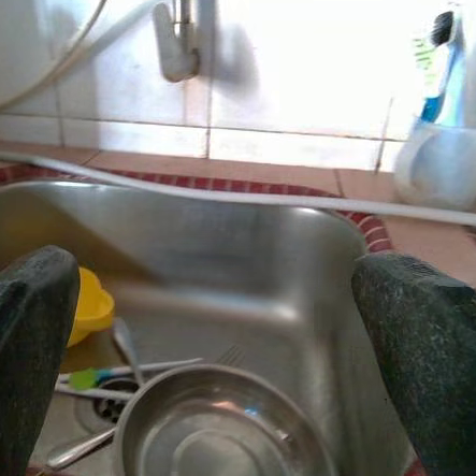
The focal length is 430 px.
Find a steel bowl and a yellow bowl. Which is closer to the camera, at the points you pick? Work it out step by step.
Steel bowl: pixel (207, 432), depth ≈ 35.4 cm
Yellow bowl: pixel (96, 302), depth ≈ 44.9 cm
Compare the depths: 35.4 < 44.9
Answer: steel bowl
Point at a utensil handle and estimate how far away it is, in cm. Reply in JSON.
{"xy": [67, 453], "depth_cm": 35.5}
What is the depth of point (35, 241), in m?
0.495
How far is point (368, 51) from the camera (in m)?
0.429
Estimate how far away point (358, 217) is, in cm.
38.9
